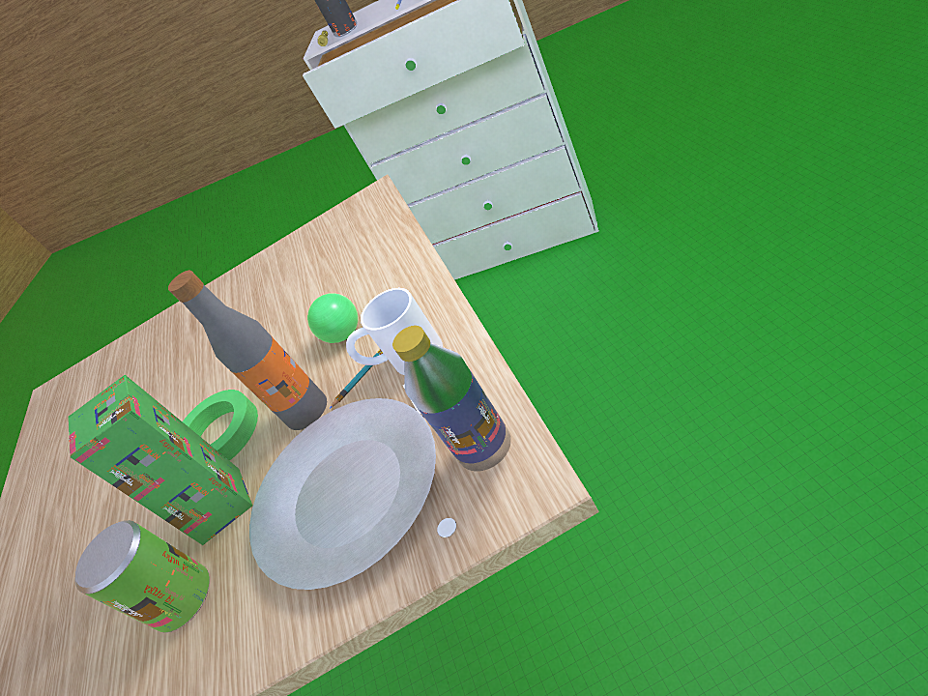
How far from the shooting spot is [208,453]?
2.400ft

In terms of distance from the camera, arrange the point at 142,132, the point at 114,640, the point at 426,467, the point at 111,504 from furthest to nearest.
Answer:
the point at 142,132
the point at 111,504
the point at 114,640
the point at 426,467

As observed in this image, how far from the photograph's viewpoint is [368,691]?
4.319 feet

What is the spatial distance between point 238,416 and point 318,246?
1.221 ft

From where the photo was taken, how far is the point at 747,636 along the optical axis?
3.613ft

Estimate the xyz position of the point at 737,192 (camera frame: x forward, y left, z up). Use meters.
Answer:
(1.839, -0.776, 0.441)

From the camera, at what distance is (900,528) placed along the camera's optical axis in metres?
1.113

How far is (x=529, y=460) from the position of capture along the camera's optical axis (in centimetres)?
62.5

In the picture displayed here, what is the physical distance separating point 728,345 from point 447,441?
3.610 feet

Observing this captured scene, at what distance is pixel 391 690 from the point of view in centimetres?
129.7

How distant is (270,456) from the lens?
0.787 meters

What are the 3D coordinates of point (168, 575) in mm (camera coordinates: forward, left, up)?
(640, 292, -225)

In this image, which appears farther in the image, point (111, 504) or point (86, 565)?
point (111, 504)

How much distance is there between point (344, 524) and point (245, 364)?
208 mm

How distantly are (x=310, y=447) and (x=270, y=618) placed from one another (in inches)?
7.54

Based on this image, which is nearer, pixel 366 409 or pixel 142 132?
pixel 366 409

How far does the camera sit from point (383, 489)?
67.2 cm
